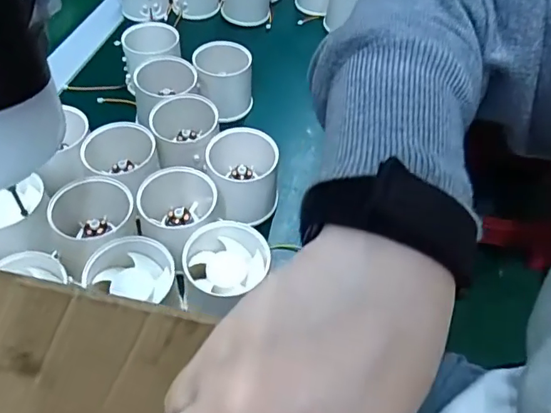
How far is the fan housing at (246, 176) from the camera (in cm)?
36.8
